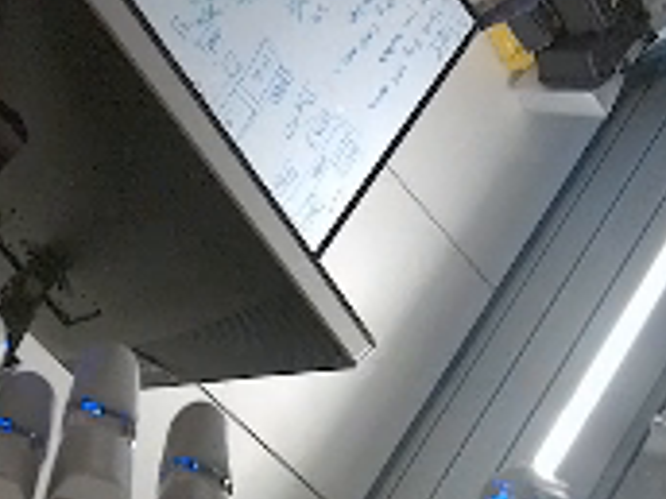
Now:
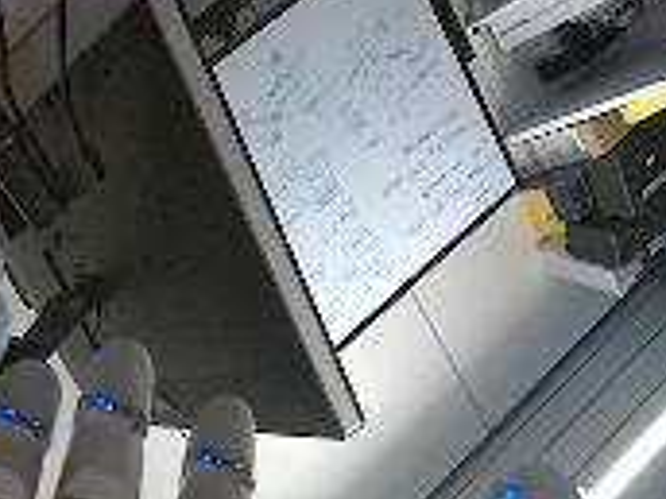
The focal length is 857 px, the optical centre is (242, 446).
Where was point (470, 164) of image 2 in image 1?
[423, 14]
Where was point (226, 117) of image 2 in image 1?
[149, 38]
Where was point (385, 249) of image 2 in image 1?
[351, 129]
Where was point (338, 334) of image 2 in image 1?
[318, 236]
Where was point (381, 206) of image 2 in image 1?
[339, 84]
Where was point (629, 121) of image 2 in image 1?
out of view
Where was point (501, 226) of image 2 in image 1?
[467, 73]
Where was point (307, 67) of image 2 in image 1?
out of view
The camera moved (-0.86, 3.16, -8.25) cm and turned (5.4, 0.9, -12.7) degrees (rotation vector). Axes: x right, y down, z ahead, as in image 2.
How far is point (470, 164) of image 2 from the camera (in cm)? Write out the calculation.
Match in image 1: (423, 14)
Lens distortion: small, but non-square pixels can throw off triangulation
Estimated depth ≈ 253.5 cm
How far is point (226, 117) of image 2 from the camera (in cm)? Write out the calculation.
Match in image 1: (149, 38)
Lens distortion: small, but non-square pixels can throw off triangulation
Estimated depth ≈ 67.6 cm
